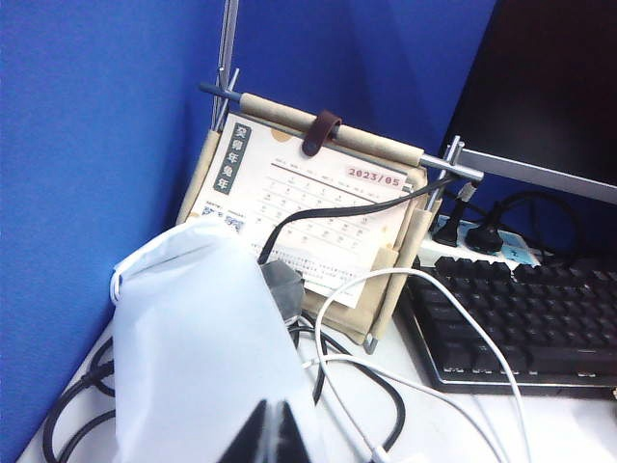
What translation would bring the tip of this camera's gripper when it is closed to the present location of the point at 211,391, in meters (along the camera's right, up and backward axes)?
(-0.044, -0.042, -0.126)

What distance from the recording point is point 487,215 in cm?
47.9

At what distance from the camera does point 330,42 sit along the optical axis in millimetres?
483

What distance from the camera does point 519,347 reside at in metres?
0.344

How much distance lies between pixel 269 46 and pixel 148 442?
0.421 m

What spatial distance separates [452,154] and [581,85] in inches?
5.28

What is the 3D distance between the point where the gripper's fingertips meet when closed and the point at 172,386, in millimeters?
147

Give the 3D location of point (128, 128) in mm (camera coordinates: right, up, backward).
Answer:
(-119, 66, -278)

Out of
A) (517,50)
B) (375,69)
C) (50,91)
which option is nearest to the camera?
(50,91)

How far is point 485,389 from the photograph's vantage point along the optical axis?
0.334 m

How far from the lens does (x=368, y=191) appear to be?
34.5 cm

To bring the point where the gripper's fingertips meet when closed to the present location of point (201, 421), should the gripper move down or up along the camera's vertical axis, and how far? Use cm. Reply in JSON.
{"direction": "down", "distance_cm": 5.1}

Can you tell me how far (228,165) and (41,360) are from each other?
0.652ft

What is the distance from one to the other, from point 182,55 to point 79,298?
0.207 m

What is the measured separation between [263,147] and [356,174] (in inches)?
3.20

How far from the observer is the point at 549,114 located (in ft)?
1.230

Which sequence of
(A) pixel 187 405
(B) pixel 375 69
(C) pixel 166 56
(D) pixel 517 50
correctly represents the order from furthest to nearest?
1. (B) pixel 375 69
2. (D) pixel 517 50
3. (C) pixel 166 56
4. (A) pixel 187 405

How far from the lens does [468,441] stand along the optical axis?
297mm

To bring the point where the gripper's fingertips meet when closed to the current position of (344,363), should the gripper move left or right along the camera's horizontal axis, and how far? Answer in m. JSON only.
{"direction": "right", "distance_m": 0.030}

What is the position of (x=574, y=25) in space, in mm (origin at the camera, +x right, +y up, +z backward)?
(201, 162, -342)

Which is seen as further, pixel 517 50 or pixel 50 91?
pixel 517 50

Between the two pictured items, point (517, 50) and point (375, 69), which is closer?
point (517, 50)

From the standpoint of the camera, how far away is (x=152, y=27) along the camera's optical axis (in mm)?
283

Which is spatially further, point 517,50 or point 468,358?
point 517,50

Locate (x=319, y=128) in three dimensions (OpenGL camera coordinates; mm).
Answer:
(2, 82, -346)

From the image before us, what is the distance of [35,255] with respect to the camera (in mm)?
203

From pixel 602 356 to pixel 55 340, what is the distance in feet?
1.285
